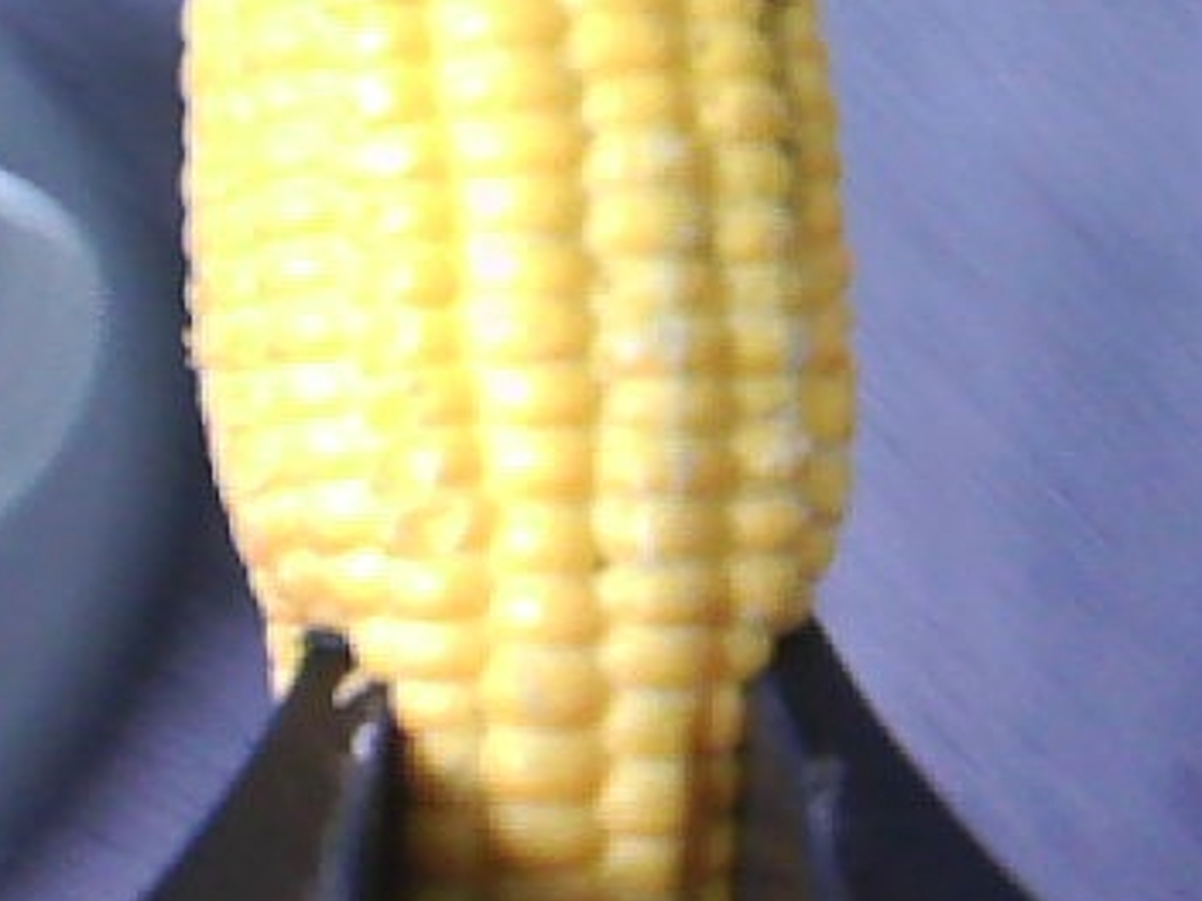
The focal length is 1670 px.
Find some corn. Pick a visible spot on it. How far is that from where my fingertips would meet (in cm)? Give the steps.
Where the fingertips would meet: pixel (523, 734), depth ≈ 11.7 cm
Corn: pixel (518, 289), depth ≈ 9.3 cm
Forward = object depth - fingertip depth = 9.3 - 11.7 = -2.4 cm
Right of the fingertips ≈ 0.0 cm
Down from the fingertips ≈ -3.1 cm
Distance = sqrt(forward^2 + right^2 + down^2) = sqrt((-2.4)^2 + 0.0^2 + (-3.1)^2) = 3.9 cm
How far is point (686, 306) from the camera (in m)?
0.094
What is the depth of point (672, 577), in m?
0.093
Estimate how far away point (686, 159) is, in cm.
9.5
